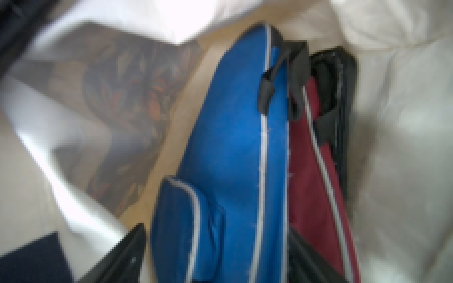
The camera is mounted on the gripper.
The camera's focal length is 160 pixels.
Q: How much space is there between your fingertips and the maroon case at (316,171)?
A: 8.2 centimeters
